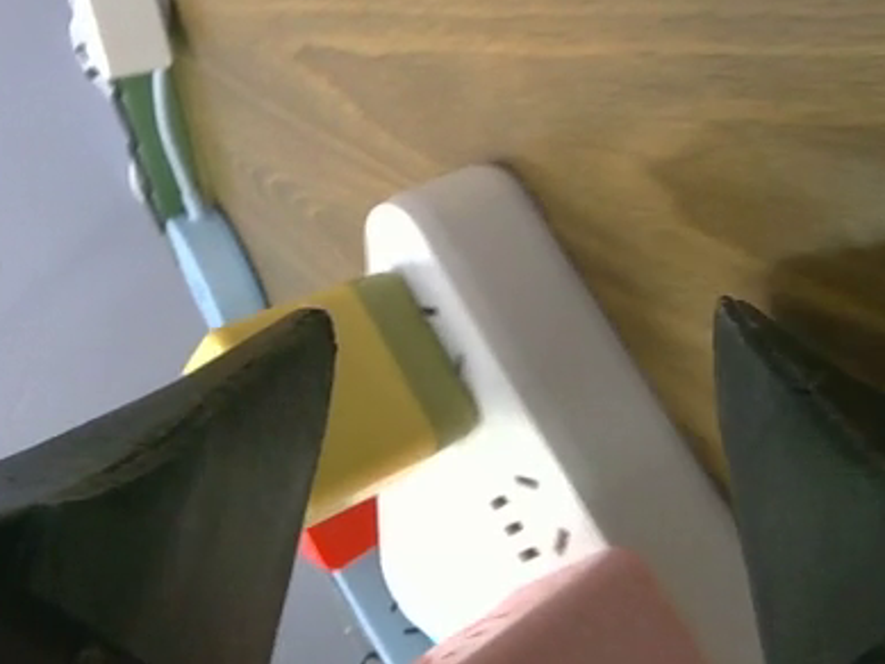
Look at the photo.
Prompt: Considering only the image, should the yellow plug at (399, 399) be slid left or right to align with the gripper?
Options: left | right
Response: right

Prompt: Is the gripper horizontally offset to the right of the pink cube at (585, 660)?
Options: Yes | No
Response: No

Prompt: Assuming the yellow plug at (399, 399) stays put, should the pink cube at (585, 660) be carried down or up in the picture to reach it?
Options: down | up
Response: up

